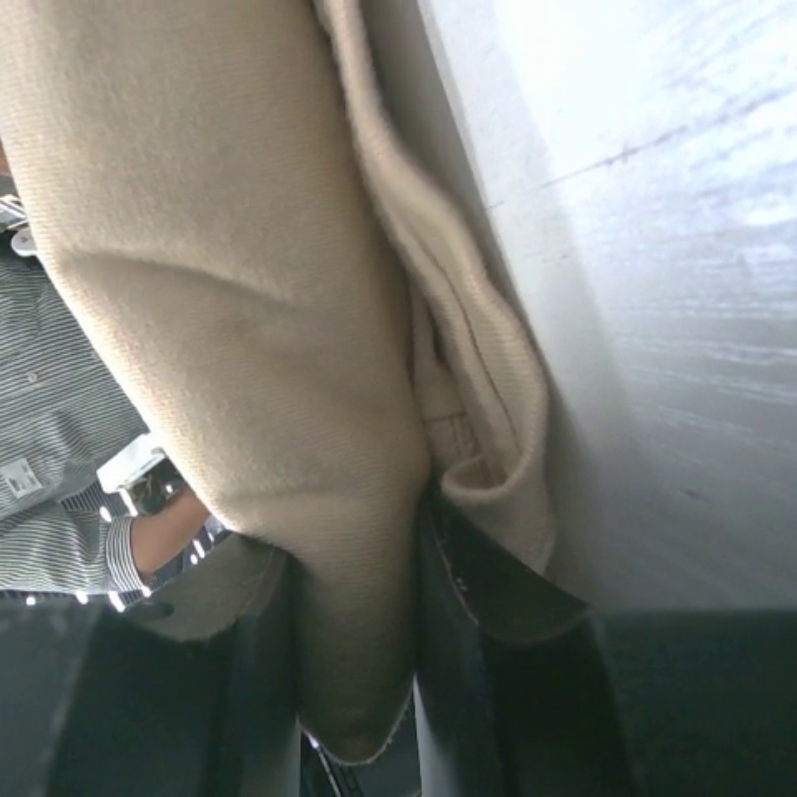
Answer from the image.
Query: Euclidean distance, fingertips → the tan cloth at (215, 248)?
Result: I'd put it at 0.068 m.
